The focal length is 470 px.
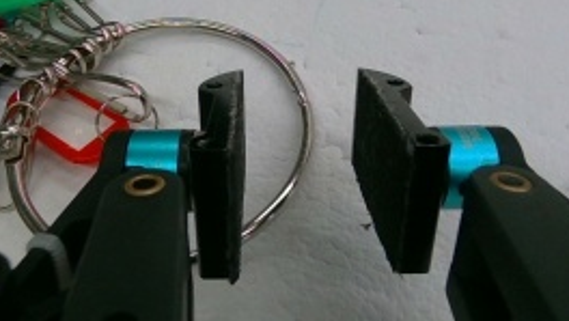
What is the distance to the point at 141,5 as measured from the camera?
0.544 feet

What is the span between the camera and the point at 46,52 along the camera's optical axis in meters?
0.147

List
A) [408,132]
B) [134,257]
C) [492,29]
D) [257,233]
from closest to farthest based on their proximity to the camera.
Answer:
[134,257]
[408,132]
[257,233]
[492,29]

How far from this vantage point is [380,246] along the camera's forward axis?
11.9cm

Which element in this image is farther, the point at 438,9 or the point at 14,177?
the point at 438,9

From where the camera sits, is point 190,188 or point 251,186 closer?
point 190,188

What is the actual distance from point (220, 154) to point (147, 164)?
1.3cm

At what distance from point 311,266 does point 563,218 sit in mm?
63

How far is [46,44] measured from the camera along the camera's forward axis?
0.148 m

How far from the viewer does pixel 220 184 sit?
0.081 m

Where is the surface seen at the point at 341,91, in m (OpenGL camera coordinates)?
(0.017, 0.021, -0.140)

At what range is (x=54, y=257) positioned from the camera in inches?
2.56

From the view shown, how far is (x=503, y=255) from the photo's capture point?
6.5cm

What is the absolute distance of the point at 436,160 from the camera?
0.079 meters

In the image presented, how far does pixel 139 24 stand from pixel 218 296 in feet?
0.317

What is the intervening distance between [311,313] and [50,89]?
0.335ft

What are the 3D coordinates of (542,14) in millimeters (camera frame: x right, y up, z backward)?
(80, 46, -146)

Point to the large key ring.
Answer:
(281, 190)
